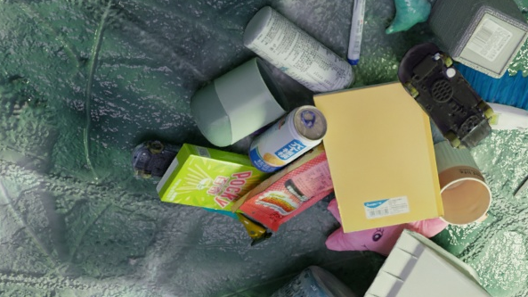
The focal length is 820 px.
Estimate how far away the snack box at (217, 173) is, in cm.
112.9
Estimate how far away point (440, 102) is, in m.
1.018
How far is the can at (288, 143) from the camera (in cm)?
108.5
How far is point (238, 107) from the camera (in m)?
1.034
